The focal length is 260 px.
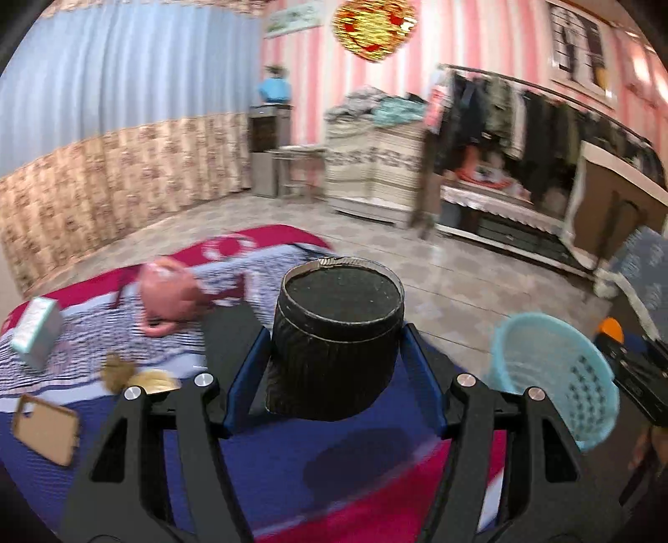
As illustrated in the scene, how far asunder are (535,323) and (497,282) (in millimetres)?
1218

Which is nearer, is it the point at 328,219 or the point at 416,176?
the point at 416,176

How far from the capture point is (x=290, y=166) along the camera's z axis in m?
2.566

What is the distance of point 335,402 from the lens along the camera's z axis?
103mm

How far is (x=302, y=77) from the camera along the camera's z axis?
220.1 cm

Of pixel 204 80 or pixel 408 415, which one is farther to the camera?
pixel 204 80

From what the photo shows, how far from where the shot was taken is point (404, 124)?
62.17 inches

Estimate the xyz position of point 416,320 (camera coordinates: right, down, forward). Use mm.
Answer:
(356, 234, 1054)

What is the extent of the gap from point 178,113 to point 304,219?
1652mm

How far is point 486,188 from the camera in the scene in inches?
70.51

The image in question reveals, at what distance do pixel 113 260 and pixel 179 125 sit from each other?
1391 mm

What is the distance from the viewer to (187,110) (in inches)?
73.07

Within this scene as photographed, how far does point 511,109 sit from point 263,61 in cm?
269.4

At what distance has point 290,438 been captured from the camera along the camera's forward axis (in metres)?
0.177

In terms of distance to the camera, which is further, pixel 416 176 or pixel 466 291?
pixel 416 176

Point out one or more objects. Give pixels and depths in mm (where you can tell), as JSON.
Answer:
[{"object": "black cylindrical container", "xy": [334, 334], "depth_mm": 89}, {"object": "basket", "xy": [555, 376]}, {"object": "phone case", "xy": [46, 424]}, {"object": "pink mug", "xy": [169, 293], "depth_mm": 255}, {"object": "small cream bowl", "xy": [153, 380], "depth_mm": 192}, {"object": "bed", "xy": [56, 490]}]

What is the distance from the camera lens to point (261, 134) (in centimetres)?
242.6

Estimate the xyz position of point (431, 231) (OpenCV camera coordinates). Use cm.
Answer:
(79.2, -28.2, 197.6)
